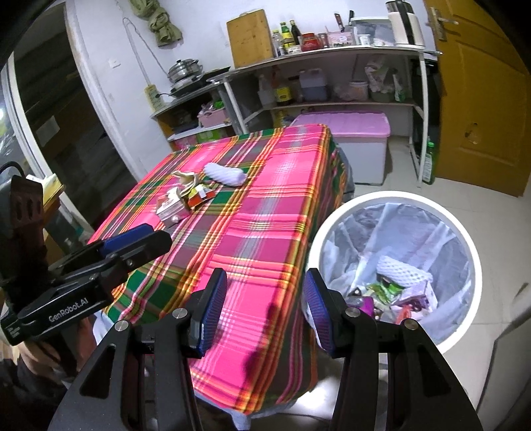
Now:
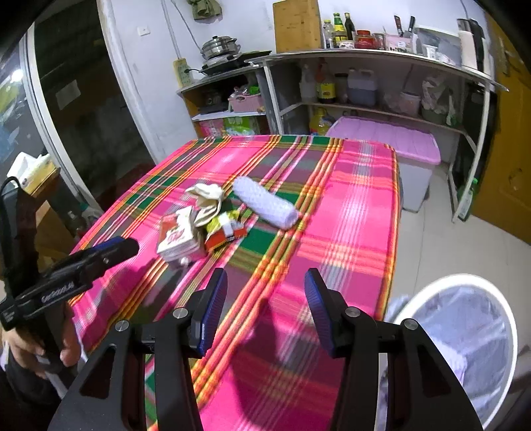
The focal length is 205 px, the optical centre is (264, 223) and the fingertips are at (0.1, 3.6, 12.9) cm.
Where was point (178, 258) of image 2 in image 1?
[171, 217]
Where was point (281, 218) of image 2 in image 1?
[235, 179]
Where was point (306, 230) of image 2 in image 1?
[253, 184]
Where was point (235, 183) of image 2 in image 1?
[205, 168]
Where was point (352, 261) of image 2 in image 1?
[283, 192]
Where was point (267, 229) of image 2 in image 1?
[229, 190]
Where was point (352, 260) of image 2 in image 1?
[283, 192]
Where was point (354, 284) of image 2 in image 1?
[283, 203]
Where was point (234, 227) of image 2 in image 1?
[206, 191]
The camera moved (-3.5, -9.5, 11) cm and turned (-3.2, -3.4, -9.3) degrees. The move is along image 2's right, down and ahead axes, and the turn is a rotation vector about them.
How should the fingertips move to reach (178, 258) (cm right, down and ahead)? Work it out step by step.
Same point in image 1: (171, 217)
Lens distortion: too large to triangulate
Estimated depth ~ 22.5 cm
Right of the camera ~ -10.2 cm
Down from the camera ~ 4.2 cm
From the fingertips = (right, down, depth) - fingertips = (-10.2, 4.2, 22.5) - (0.1, 3.6, 12.9) = (-10.3, 0.6, 9.6) cm
Between the fingers? no
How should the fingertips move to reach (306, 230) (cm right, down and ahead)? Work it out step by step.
Same point in image 1: (253, 184)
Lens distortion: small
Without the rotation = (253, 184) rotated by (3.2, 3.4, 9.3) degrees = (273, 172)
Disparity in y = 172 - 230 = -58 px
Pixels from centre = 172 - 223 = -51 px
Depth = (focal length * move down - pixels from centre * move ahead) / disparity = (205 * (-9.5) - (-51) * 11) / (-58) = (-1947.5 - (-561)) / (-58) = -1386.5 / (-58) = 23.9 cm
Right of the camera ~ 5.1 cm
Down from the camera ~ 0.9 cm
From the fingertips = (right, down, depth) - fingertips = (5.1, 0.9, 23.9) - (0.1, 3.6, 12.9) = (5.0, -2.7, 11.0) cm
Between the fingers? no
